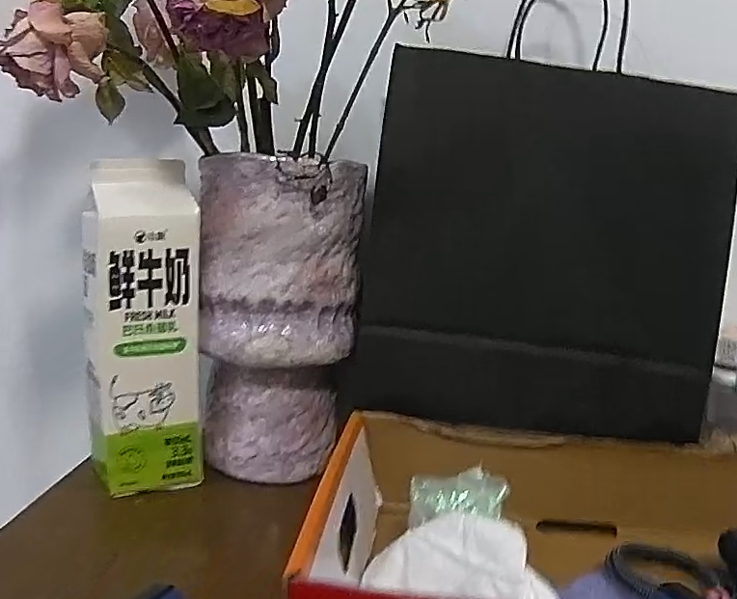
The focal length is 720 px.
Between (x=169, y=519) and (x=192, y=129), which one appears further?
(x=192, y=129)

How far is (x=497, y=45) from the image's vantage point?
579mm

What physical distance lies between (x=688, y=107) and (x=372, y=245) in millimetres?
242

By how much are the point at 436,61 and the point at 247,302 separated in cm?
21.2

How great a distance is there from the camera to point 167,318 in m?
0.485

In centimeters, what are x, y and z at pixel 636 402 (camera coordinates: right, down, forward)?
(19.0, 7.0, 48.3)

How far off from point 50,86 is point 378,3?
0.985ft

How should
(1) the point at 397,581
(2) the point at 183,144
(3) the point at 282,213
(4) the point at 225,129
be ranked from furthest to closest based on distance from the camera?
1. (2) the point at 183,144
2. (4) the point at 225,129
3. (3) the point at 282,213
4. (1) the point at 397,581

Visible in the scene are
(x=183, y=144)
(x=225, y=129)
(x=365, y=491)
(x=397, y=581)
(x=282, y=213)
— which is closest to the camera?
(x=397, y=581)

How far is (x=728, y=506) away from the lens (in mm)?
463

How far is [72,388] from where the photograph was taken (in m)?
0.665

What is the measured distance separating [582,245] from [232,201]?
9.53 inches

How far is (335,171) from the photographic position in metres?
0.498

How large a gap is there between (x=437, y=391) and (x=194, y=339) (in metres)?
0.175

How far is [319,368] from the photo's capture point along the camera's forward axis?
53.3 cm

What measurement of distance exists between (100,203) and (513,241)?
0.923 feet

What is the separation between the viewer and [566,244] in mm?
483

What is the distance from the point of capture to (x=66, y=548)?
40.3cm

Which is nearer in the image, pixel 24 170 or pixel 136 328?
pixel 136 328

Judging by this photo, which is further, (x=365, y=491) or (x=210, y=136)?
(x=210, y=136)

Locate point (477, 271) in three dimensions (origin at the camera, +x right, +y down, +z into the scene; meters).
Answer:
(0.075, -0.020, 0.494)

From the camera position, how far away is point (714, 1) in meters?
0.548

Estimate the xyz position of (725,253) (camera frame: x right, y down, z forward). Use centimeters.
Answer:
(24.6, -3.9, 45.8)
